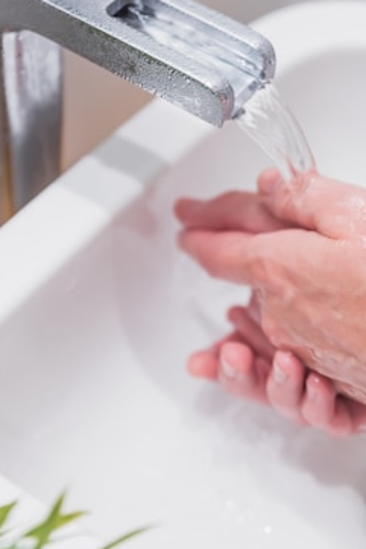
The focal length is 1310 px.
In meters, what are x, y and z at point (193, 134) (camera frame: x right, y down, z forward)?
(0.01, -0.08, 0.74)

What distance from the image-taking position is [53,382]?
681mm

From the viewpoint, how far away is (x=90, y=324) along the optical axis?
702mm

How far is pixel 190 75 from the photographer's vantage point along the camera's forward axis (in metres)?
0.56

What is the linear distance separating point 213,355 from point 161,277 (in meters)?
0.06

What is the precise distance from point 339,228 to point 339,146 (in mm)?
189

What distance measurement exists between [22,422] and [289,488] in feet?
0.51

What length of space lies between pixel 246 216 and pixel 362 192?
8 centimetres

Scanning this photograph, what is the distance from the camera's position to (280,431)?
29.3 inches

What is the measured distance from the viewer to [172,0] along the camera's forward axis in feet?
1.96

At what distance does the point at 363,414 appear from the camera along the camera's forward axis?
711 millimetres

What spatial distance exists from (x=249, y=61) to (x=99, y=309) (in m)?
0.18

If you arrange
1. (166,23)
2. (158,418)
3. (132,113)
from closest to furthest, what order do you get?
(166,23) → (158,418) → (132,113)

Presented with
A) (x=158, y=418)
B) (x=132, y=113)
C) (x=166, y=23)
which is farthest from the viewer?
(x=132, y=113)

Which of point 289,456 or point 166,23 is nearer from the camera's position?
point 166,23

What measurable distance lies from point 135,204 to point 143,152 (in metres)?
0.03

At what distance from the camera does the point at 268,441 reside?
0.74m

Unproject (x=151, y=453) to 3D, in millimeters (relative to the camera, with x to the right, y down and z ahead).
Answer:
(-17, 97, 711)

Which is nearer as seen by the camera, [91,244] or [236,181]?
[91,244]

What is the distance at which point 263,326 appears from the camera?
70 centimetres

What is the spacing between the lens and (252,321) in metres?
0.75

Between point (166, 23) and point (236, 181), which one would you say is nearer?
point (166, 23)

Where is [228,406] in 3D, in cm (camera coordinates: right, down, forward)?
(3, 8, 75)
